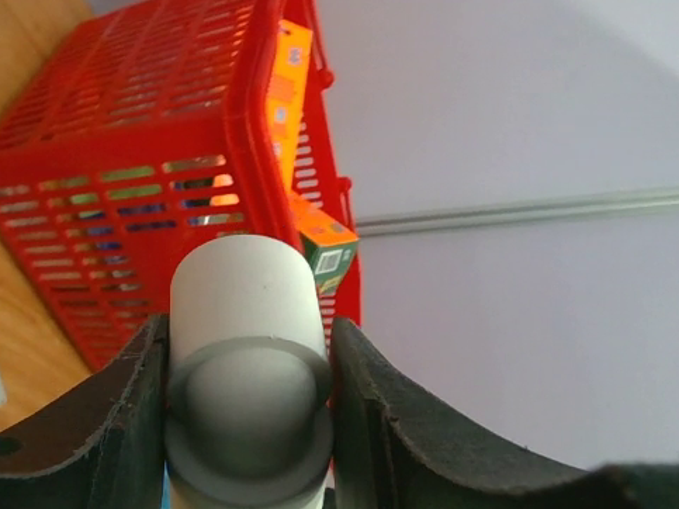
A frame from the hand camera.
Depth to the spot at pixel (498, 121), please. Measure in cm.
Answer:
I'd estimate 87.6 cm.
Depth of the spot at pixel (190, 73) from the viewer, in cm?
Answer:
It's about 40.4 cm away.
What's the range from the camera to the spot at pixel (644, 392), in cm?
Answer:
90.0 cm from the camera.
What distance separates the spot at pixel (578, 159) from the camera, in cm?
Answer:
Around 95.5 cm.
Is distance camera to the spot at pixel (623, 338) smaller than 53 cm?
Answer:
No.
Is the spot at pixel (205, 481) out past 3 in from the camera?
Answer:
Yes.
